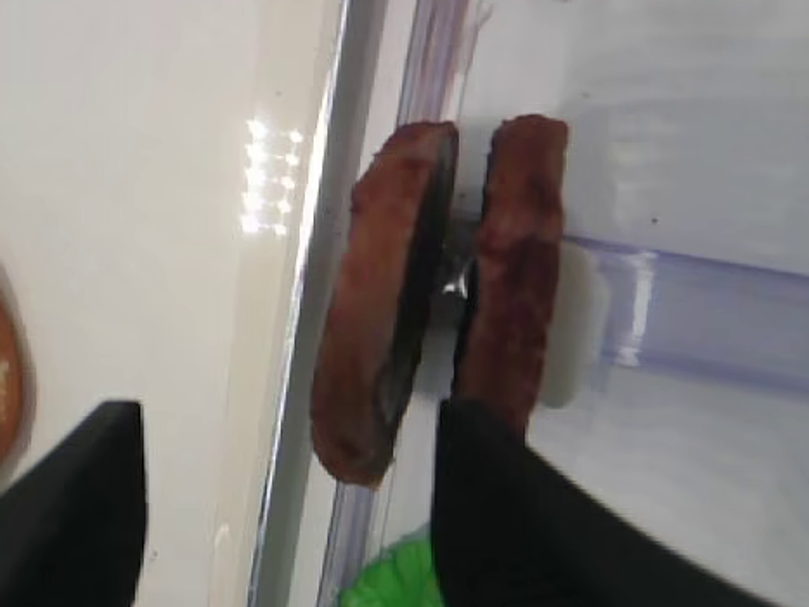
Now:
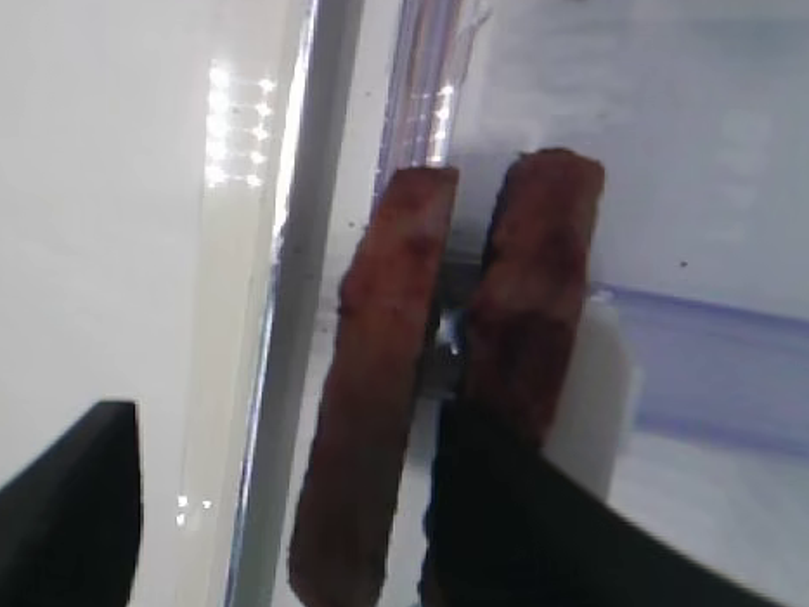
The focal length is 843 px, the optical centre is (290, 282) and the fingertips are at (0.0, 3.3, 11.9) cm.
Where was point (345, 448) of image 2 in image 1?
[355, 309]
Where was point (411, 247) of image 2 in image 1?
[408, 163]
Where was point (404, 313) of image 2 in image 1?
[401, 209]
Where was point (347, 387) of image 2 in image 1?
[357, 267]
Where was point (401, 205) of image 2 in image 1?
[401, 138]
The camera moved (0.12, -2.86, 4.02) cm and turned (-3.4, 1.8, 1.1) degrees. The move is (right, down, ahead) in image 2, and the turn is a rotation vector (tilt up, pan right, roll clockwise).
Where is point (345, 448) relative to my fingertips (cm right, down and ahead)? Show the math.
In image 1: (355, 309)
Lens distortion: small
Without the rotation = (355, 309) rotated by (3.4, -1.8, -1.1) degrees = (328, 258)
Disparity in y = 258 - 448 = -190 px
Pixels from centre = 258 - 282 = -24 px
Depth = (focal length * move down - pixels from centre * move ahead) / disparity = (843 * (-2.86) - (-24) * 4.02) / (-190) = (-2410.98 - (-96.48)) / (-190) = -2314.5 / (-190) = 12.2 cm
Right of the camera = (x - centre x) * depth / focal length = (345 - 290) * 12.2 / 843 = 0.8 cm
Down from the camera = (y - centre y) * depth / focal length = (448 - 282) * 12.2 / 843 = 2.4 cm
From the fingertips = (right, down, depth) - fingertips = (0.8, 2.4, 12.2) - (0.0, 3.3, 11.9) = (0.8, -0.9, 0.3) cm
Would closing now pinch that exact spot? maybe
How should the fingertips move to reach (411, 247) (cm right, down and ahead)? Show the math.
In image 1: (408, 163)
Lens distortion: small
Without the rotation = (408, 163) rotated by (3.4, -1.8, -1.1) degrees = (379, 110)
Disparity in y = 110 - 247 = -137 px
Pixels from centre = 110 - 282 = -172 px
Depth = (focal length * move down - pixels from centre * move ahead) / disparity = (843 * (-2.86) - (-172) * 4.02) / (-137) = (-2410.98 - (-691.44)) / (-137) = -1719.54 / (-137) = 12.6 cm
Right of the camera = (x - centre x) * depth / focal length = (411 - 290) * 12.6 / 843 = 1.8 cm
Down from the camera = (y - centre y) * depth / focal length = (247 - 282) * 12.6 / 843 = -0.5 cm
From the fingertips = (right, down, depth) - fingertips = (1.8, -0.5, 12.6) - (0.0, 3.3, 11.9) = (1.8, -3.8, 0.7) cm
Would closing now pinch that exact spot? no
